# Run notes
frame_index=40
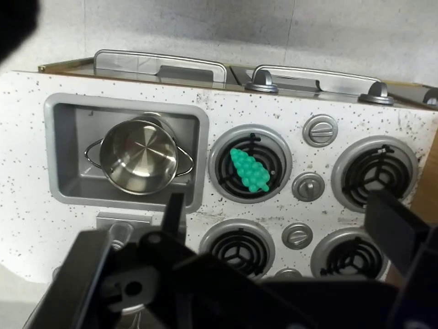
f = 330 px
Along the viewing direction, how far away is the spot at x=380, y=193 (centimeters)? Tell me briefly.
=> Roughly 15.0 cm from the viewpoint.
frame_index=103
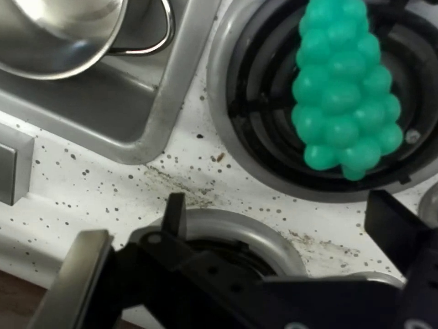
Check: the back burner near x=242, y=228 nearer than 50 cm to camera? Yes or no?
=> Yes.
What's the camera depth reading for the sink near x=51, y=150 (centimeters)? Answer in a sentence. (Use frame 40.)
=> It's roughly 53.5 cm from the lens.
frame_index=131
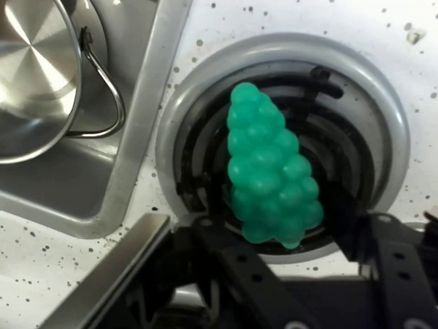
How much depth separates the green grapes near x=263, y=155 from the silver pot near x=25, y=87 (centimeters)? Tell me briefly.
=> 7.2 cm.
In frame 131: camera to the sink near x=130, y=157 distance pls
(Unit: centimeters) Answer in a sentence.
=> It's roughly 19.5 cm from the lens.
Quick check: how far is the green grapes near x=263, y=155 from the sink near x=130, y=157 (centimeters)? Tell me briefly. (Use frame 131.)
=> Looks like 8.8 cm.
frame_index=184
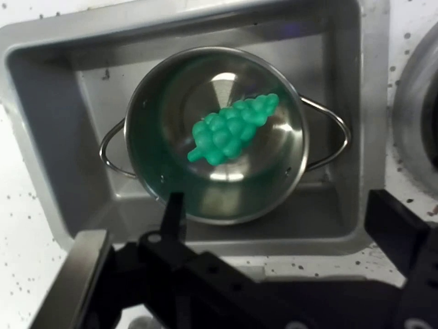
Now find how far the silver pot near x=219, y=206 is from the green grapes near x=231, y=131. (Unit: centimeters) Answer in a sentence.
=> It comes to 6.7 cm.
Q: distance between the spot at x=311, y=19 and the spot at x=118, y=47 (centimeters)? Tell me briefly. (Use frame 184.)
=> Around 15.2 cm, point to point.
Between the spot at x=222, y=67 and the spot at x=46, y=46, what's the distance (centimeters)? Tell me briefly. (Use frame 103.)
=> Somewhere around 11.6 cm.
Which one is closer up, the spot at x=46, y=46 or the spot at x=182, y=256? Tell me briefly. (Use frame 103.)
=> the spot at x=182, y=256
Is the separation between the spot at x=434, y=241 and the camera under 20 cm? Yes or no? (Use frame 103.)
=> Yes.
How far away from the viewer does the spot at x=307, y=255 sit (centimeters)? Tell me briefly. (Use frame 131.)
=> Looks like 18.8 cm.
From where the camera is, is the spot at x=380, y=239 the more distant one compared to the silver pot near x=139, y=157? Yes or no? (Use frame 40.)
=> No.
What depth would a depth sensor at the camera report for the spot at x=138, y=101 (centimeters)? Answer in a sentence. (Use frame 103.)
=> The depth is 21.6 cm.
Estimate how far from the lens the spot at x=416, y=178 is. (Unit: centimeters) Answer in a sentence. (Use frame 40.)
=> I'd say 54.3 cm.
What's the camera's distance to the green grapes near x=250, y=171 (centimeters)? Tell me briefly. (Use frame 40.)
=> About 49.9 cm.
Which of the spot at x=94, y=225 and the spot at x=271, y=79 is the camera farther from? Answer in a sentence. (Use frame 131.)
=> That would be the spot at x=94, y=225.
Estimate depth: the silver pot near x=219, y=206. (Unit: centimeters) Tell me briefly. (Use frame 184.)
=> Around 26.1 cm.
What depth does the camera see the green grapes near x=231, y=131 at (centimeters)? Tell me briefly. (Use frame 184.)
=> About 22.4 cm from the camera.
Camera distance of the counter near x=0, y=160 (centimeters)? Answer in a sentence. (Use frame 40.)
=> It's roughly 54.1 cm from the lens.
